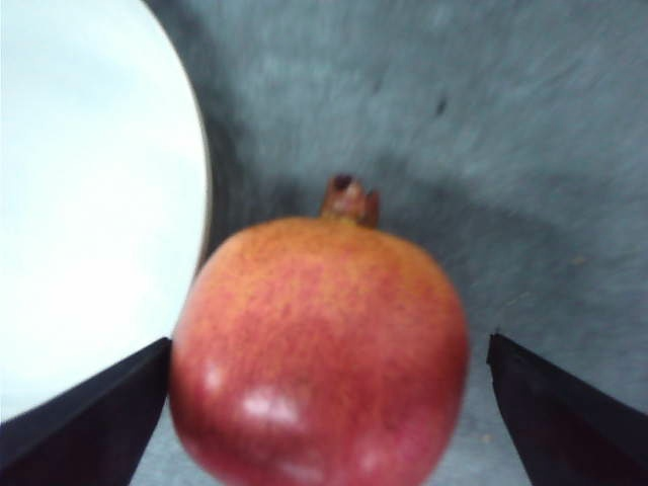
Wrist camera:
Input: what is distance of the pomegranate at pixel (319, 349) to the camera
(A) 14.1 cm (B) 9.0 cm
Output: B
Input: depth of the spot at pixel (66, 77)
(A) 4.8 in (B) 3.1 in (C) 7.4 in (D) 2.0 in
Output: C
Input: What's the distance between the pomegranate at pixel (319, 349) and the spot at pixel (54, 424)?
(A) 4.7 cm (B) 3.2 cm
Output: A
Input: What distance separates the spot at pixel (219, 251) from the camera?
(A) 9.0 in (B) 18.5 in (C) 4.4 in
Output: C
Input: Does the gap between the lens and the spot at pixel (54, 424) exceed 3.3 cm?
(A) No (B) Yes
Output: B
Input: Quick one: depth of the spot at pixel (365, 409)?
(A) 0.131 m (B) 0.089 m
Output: B
